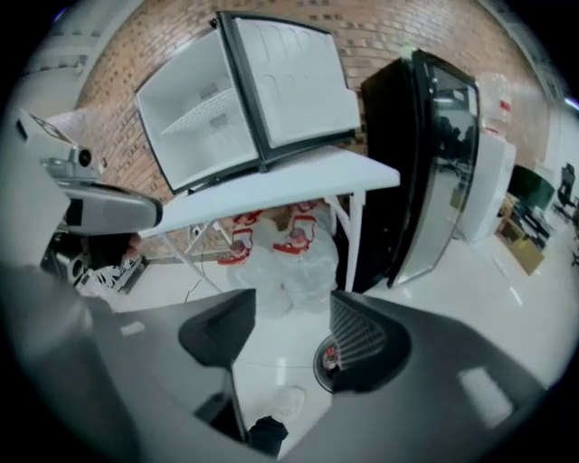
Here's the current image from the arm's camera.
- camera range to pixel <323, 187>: 0.21 m.
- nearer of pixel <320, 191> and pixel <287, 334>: Pixel <320, 191>.
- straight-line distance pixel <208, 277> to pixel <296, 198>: 1.36 m.
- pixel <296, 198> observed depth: 0.22 m.
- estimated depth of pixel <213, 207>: 0.26 m.
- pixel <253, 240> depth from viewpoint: 0.62 m.
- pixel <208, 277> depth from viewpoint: 1.16 m.
